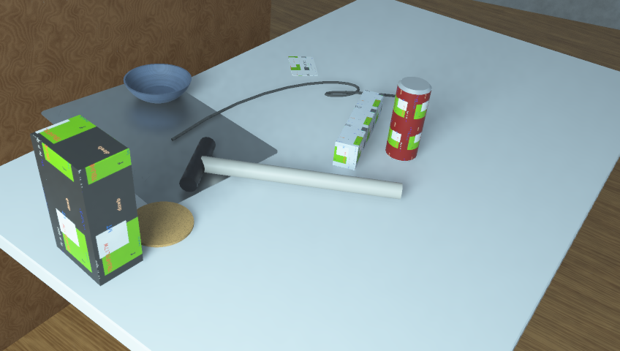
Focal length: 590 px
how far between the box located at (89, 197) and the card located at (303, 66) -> approx. 68.1 centimetres
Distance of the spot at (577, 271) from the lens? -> approx. 194.4 centimetres
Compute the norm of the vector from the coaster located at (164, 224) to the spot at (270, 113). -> approx. 34.3 centimetres
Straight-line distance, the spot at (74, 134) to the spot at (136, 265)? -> approx. 18.6 centimetres
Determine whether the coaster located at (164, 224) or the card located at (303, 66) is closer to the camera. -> the coaster
